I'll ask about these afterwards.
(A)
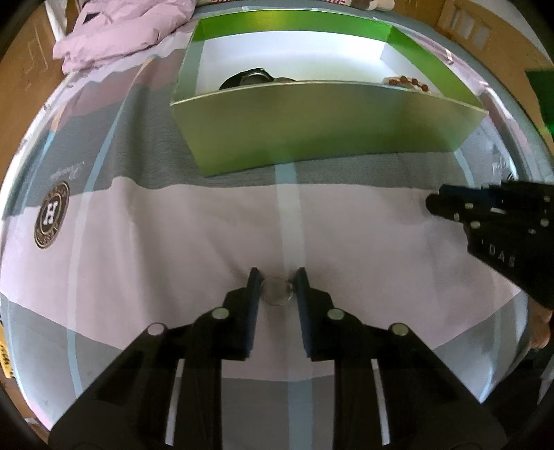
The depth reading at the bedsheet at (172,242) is 0.134 m.
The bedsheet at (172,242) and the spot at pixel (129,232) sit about 0.035 m from each other.
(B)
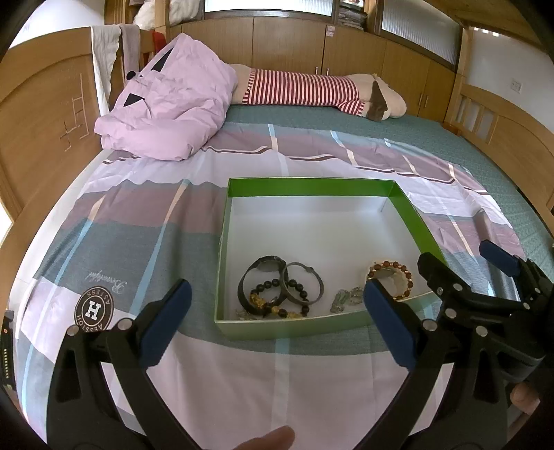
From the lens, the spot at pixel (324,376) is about 0.183 m away.
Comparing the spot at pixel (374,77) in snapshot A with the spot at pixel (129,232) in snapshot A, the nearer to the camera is the spot at pixel (129,232) in snapshot A.
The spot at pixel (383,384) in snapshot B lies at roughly 0.169 m from the camera.
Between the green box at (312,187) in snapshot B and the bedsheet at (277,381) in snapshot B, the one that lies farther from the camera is the green box.
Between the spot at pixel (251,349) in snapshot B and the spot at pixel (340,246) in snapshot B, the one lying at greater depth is the spot at pixel (340,246) in snapshot B.
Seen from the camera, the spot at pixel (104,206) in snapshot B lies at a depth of 0.337 m.
